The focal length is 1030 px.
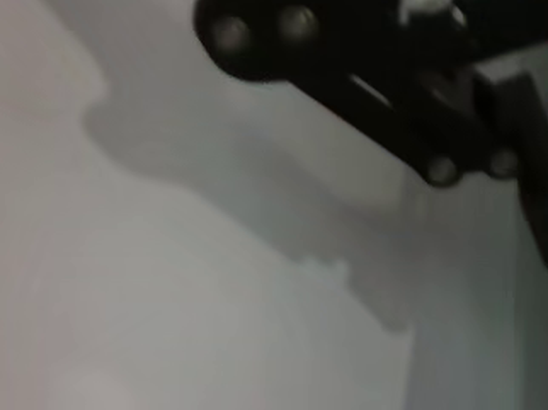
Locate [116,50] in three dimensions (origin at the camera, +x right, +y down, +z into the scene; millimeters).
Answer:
(-31, -31, 210)

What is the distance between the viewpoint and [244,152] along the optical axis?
0.714ft

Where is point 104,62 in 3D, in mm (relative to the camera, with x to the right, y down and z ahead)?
(-33, -28, 208)

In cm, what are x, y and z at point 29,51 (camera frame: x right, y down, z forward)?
(-4.5, -2.9, 20.0)

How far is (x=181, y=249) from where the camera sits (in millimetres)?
211

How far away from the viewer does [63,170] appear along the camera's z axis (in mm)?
199

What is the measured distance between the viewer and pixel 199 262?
8.37 inches

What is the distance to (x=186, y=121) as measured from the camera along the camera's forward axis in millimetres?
215

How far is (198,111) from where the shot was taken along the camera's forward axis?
21.6 centimetres

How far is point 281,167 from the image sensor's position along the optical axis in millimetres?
221

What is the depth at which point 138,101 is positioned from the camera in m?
0.211

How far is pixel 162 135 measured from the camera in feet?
0.696
